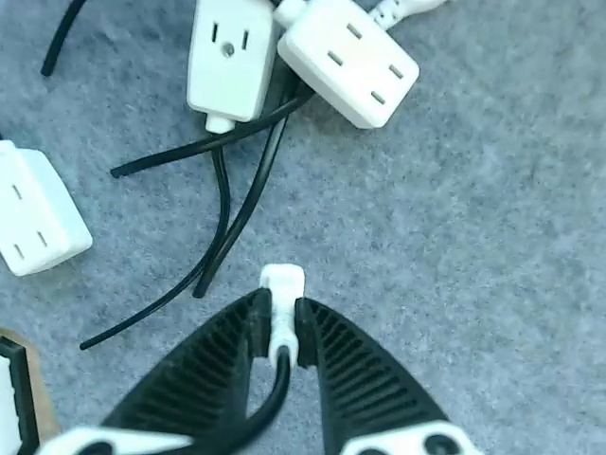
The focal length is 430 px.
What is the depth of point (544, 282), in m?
0.196
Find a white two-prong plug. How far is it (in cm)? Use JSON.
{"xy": [282, 281], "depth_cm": 14.6}
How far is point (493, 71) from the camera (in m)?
0.182
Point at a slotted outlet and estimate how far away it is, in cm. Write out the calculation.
Pixel: (350, 62)
Edge pixels: (319, 94), (380, 27)
Span in the image = sqrt((380 - 319)**2 + (94 - 27)**2) = 91 px
Actual span ~ 3.3 cm
Depth = focal length * actual span / span in the image = 430 * 3.3 / 91 = 15.6 cm
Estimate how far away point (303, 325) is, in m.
0.119
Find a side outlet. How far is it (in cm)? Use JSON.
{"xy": [33, 213], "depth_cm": 17.5}
